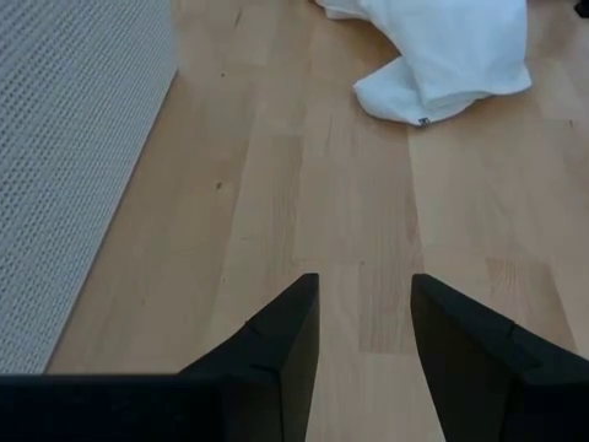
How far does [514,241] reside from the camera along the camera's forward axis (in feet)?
0.864

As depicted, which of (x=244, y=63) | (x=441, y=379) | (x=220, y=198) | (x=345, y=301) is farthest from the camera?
(x=244, y=63)

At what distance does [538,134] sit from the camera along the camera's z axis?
0.328m

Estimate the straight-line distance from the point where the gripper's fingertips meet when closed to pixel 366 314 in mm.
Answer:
134

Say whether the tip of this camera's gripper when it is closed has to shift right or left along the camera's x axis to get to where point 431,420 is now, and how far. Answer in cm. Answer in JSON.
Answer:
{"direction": "right", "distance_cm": 5.1}

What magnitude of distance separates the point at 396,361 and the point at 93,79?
0.775 ft

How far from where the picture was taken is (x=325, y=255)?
0.853 ft

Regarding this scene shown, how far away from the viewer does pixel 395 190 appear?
0.293 m

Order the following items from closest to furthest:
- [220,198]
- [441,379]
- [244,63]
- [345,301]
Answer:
[441,379]
[345,301]
[220,198]
[244,63]

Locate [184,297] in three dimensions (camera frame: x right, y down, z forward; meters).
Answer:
(-0.065, 0.046, 0.245)

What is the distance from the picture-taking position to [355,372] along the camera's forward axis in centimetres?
21.5

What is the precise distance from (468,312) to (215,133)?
0.289m

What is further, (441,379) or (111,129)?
(111,129)

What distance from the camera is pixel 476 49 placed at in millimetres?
334

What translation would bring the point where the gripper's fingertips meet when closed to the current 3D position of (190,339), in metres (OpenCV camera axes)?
(-0.078, 0.047, 0.122)

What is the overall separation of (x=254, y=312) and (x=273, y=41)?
0.302 m

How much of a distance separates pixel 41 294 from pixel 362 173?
0.215 meters

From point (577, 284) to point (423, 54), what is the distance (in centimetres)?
22.2

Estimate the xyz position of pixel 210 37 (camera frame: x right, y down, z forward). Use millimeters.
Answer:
(-86, -191, 422)

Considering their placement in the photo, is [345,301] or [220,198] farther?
[220,198]

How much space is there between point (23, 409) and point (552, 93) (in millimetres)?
448

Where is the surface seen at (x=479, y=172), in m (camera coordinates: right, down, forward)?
(0.146, -0.038, 0.302)

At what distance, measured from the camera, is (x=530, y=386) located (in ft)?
0.171

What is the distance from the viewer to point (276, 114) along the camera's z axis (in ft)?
1.136

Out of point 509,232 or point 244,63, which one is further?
point 244,63

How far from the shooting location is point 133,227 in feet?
0.909

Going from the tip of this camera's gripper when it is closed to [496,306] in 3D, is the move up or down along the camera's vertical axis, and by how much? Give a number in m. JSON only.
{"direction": "down", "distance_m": 0.033}
